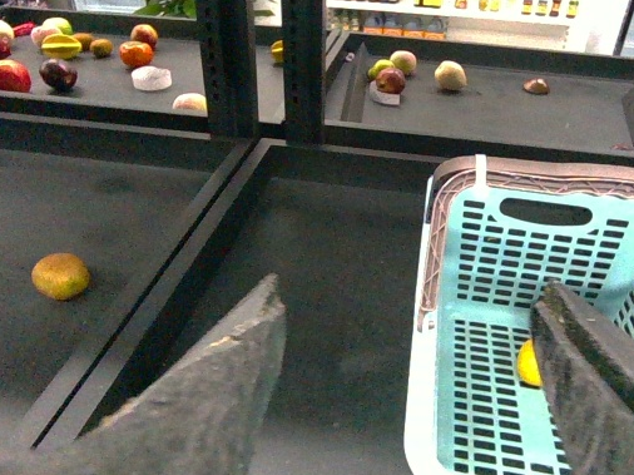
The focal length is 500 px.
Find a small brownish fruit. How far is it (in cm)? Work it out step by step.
Pixel: (62, 276)
Edges: (50, 255), (72, 299)
Apparent size = √((72 − 50)² + (299 − 255)²) = 49 px
True size ≈ 6.7 cm
Distance = focal length × true size ÷ apparent size = 500 × 6.7 ÷ 49 = 68.4 cm
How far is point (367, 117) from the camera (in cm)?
121.1
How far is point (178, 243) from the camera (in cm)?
66.3
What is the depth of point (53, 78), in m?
1.24
